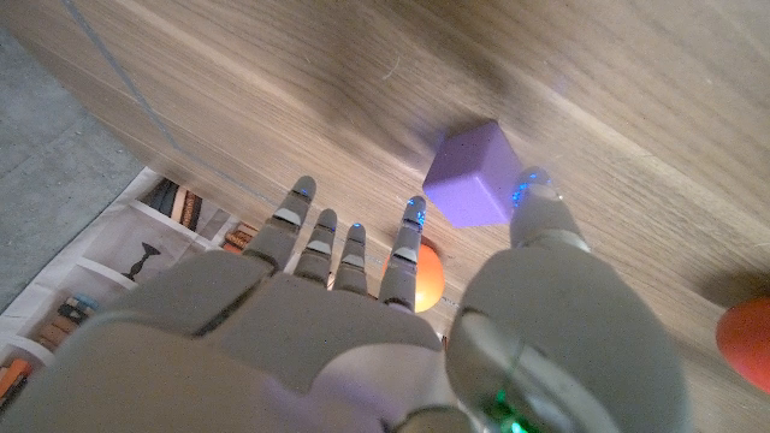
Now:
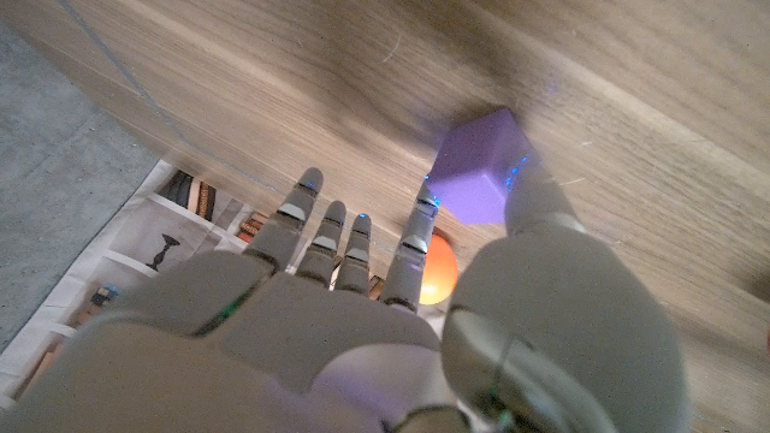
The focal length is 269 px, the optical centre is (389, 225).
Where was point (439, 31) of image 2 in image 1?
[434, 55]
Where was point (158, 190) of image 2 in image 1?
[140, 198]
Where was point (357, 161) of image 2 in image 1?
[352, 171]
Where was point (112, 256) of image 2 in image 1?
[86, 264]
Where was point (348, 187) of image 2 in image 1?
[341, 196]
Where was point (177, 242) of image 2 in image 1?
[157, 251]
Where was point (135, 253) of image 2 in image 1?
[111, 261]
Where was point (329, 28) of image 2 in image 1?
[335, 47]
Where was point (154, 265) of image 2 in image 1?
[131, 274]
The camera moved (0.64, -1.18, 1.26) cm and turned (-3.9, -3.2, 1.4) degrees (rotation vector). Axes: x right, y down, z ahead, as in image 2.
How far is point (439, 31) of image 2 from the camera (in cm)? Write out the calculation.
Same point in image 1: (434, 55)
Lens distortion: small, but non-square pixels can throw off triangulation
Depth ~ 12.3 cm
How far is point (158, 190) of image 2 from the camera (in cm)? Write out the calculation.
Same point in image 1: (140, 198)
Lens distortion: small
Without the rotation = (140, 198) rotated by (3.9, 3.2, -1.4) degrees = (164, 187)
Parallax in x = 164 - 158 = 6 px, too small to triangulate
Depth ~ 66.2 cm
